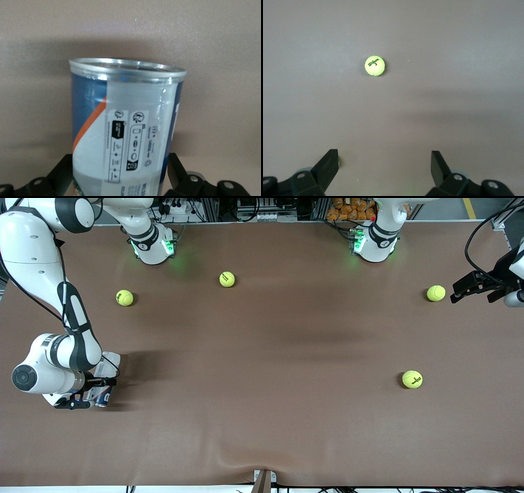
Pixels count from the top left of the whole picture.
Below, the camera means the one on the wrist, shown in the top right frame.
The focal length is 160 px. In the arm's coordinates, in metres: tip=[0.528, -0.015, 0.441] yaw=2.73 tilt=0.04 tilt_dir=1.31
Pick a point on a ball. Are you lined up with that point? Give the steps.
Ball: pixel (375, 66)
Spot straight below the gripper: (391, 101)
Offset right in the picture ~ -0.051 m
Offset up in the picture ~ 0.127 m
Picture right, in the arm's axes = (cos(yaw), sin(yaw)) = (cos(2.73), sin(2.73)) = (-0.916, 0.400)
Picture up, in the arm's axes = (-sin(yaw), cos(yaw)) = (-0.400, -0.916)
Move = offset right * picture right + offset up * picture up = -0.051 * (-0.916, 0.400) + 0.127 * (-0.400, -0.916) = (-0.004, -0.137) m
Goal = tip + move = (0.528, -0.015) + (-0.004, -0.137) = (0.524, -0.152) m
Distance to move = sqrt((-0.004)**2 + (-0.137)**2) = 0.137 m
Lined up (within 0.02 m)? 0.137 >= 0.02, so no
